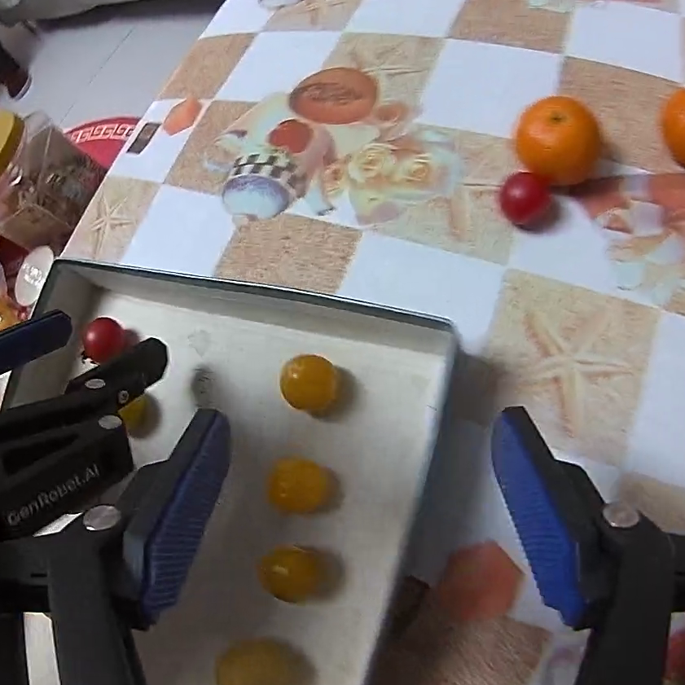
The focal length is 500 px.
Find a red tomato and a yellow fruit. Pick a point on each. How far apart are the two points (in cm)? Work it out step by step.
Red tomato: at (523, 199), depth ~ 18.9 cm
Yellow fruit: at (287, 570), depth ~ 15.7 cm
Difference across the image ~ 16.2 cm
Depth difference = 18.9 - 15.7 = 3.2 cm
Straight-line distance = sqrt(difference across the image**2 + depth difference**2) = sqrt(16.2**2 + 3.2**2) = 16.5 cm
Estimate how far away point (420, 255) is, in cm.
21.1
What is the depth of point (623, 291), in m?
0.179
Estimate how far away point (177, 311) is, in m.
0.232
